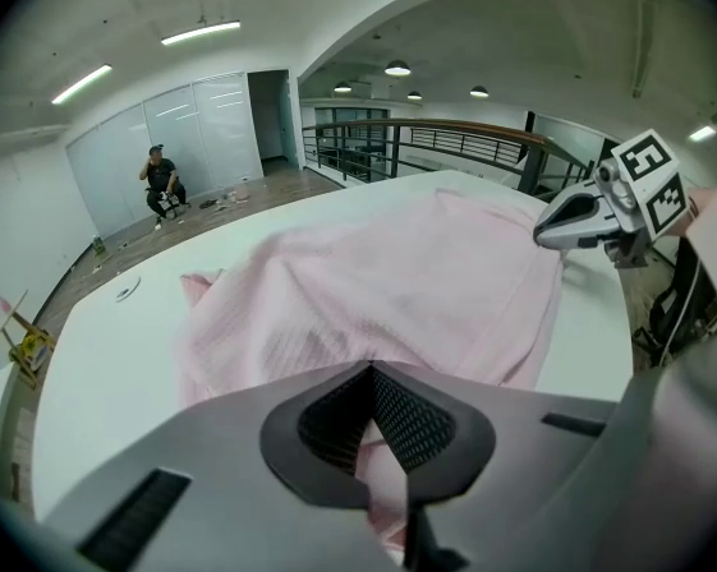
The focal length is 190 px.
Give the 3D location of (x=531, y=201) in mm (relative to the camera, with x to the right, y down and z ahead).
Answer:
(499, -238, 406)

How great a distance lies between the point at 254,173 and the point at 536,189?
4.994 metres

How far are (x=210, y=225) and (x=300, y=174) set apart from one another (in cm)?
234.9

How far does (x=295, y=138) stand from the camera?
365.1cm

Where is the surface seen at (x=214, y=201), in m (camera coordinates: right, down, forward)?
(-2.624, -1.474, 2.843)

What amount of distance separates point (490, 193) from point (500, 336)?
0.484 m

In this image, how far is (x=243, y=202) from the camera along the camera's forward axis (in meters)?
2.695

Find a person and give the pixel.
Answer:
(161, 183)

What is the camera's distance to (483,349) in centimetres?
14.0

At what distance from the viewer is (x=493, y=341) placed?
0.473ft

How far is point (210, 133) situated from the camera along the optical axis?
2735 mm

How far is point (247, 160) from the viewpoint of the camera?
349.9 centimetres

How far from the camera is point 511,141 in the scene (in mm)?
693

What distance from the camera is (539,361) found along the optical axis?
127mm

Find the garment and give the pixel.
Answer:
[380, 286]
